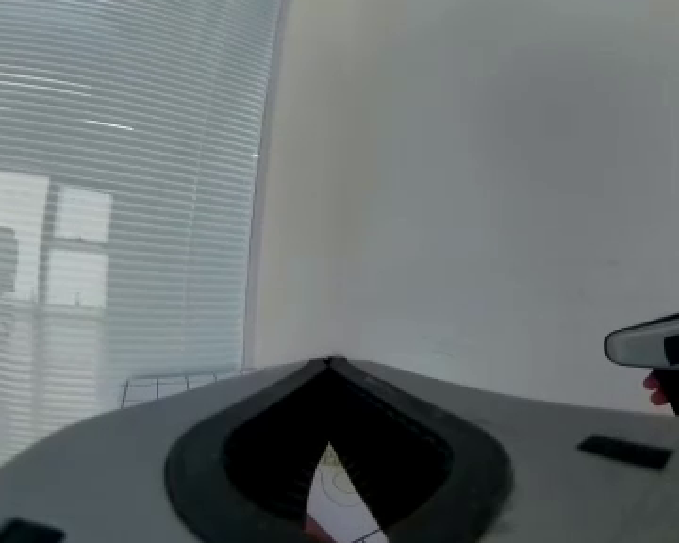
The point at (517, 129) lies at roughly 447 millimetres from the camera.
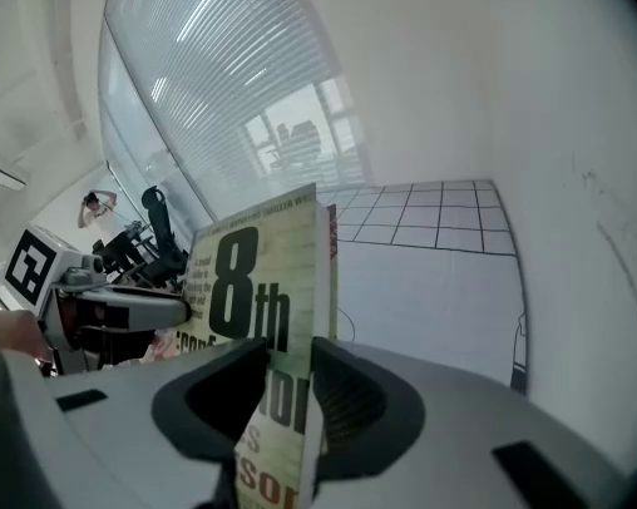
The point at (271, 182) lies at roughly 664 millimetres from the camera.
